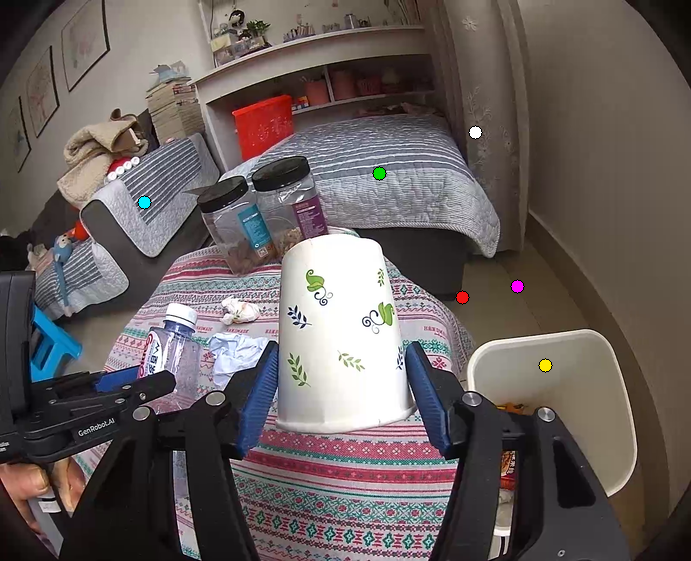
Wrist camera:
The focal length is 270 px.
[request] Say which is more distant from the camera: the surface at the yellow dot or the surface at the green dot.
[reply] surface at the green dot
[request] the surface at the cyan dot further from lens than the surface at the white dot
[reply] yes
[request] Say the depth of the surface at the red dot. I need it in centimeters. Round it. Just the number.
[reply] 66
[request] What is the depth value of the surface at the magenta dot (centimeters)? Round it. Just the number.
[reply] 64
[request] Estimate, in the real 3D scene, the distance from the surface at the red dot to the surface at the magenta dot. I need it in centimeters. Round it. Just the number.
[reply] 18
